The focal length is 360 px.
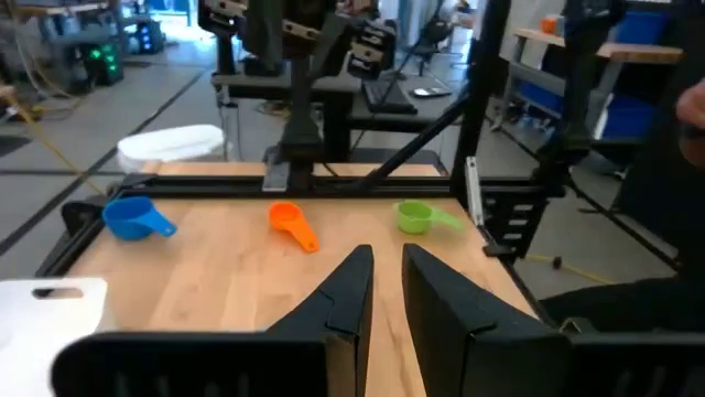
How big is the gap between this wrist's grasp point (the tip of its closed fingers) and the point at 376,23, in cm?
30.0

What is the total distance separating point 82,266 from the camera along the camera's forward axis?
0.56 m

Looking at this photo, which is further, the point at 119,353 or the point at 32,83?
the point at 32,83

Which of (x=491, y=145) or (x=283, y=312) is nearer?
(x=283, y=312)

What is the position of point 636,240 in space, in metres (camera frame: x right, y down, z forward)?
(1.763, 0.246, 2.216)

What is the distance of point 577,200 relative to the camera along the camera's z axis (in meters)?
2.64

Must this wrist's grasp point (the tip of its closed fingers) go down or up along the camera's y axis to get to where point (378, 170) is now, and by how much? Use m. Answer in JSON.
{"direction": "up", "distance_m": 0.089}

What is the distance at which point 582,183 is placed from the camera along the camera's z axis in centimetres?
290.0

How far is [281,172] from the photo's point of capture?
81.8 centimetres

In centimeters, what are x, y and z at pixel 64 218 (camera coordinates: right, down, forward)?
(-53.1, 3.1, 64.4)

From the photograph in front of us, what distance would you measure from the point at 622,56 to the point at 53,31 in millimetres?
5087

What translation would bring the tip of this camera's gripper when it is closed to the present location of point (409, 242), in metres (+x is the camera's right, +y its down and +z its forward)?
(0.092, 0.057, 0.565)

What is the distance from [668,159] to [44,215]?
3.65 metres

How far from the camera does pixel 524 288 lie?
59.0 centimetres

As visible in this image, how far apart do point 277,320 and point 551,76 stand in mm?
3277

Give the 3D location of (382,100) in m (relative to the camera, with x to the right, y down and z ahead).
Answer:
(0.085, -0.313, 1.107)

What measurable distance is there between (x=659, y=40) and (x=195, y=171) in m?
3.31

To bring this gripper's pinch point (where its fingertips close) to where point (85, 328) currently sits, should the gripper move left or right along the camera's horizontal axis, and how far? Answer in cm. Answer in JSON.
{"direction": "left", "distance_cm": 31.9}

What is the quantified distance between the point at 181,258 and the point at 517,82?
3758 millimetres

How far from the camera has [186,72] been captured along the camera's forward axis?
468.9 centimetres

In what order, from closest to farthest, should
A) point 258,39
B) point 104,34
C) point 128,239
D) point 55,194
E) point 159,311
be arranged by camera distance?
point 258,39 → point 159,311 → point 128,239 → point 55,194 → point 104,34

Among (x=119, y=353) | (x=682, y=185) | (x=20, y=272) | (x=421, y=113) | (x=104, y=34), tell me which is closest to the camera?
(x=119, y=353)

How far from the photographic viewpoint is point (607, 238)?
7.243ft

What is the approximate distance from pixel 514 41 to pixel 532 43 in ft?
0.57

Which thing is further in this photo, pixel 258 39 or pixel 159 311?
pixel 159 311

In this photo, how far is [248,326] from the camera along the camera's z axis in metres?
0.49

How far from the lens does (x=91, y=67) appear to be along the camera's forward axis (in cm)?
393.3
